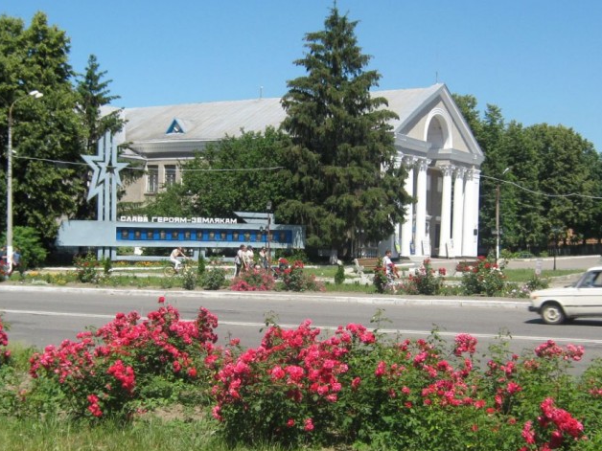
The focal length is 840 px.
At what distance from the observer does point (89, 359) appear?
762 centimetres

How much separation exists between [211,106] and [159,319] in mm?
69345

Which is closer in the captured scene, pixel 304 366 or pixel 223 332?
pixel 304 366

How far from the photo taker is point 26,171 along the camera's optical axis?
4642 centimetres

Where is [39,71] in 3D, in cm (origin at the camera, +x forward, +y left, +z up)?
(4896, 1515, 894)

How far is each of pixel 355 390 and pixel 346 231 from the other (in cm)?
4713

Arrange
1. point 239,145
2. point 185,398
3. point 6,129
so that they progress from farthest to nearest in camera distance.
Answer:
point 239,145
point 6,129
point 185,398

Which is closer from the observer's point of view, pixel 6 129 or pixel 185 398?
pixel 185 398

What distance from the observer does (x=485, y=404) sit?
21.7 ft

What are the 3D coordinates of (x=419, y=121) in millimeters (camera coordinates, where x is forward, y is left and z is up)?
(68517, -9556, 8423)

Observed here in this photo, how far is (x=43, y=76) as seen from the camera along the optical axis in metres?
49.0

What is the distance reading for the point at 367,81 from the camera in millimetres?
54111

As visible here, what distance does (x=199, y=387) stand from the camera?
8407mm

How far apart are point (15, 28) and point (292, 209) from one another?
19.8m

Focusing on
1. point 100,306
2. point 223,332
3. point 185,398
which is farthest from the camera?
point 100,306

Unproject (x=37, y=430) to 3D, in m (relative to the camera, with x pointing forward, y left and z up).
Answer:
(7.34, 2.33, -1.82)

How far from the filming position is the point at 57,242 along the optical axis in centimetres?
4740

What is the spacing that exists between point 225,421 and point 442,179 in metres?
73.0

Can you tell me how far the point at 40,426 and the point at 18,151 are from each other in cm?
4124

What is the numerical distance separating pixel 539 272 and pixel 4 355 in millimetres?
30756

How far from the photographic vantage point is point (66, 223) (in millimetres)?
45675

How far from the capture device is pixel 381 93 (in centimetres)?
7216

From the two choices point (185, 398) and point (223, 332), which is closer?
point (185, 398)
